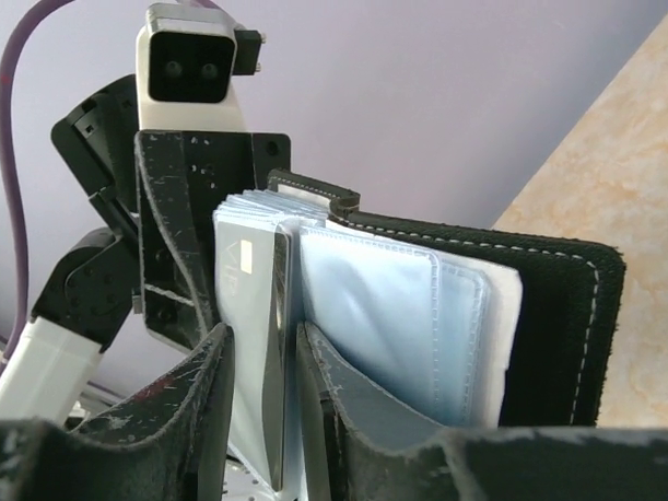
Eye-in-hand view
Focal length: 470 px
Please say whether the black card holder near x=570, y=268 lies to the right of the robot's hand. yes
